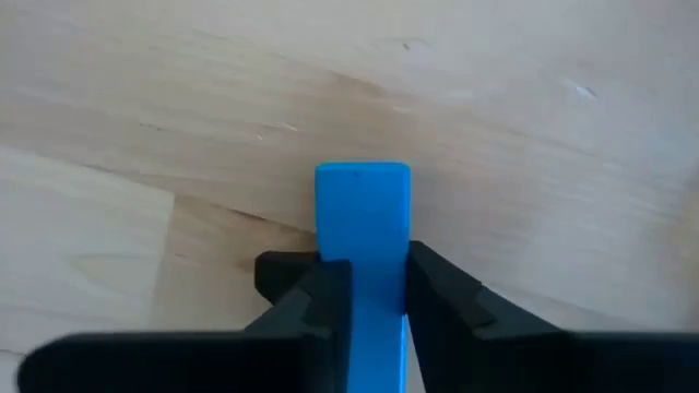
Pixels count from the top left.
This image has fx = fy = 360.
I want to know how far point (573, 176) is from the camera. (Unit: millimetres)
about 103 mm
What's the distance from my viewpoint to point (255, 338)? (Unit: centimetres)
about 4 cm
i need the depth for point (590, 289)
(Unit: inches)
about 4 in
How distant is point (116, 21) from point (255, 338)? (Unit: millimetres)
about 106 mm
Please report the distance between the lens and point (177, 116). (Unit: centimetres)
about 10 cm
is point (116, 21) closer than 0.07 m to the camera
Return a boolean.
false
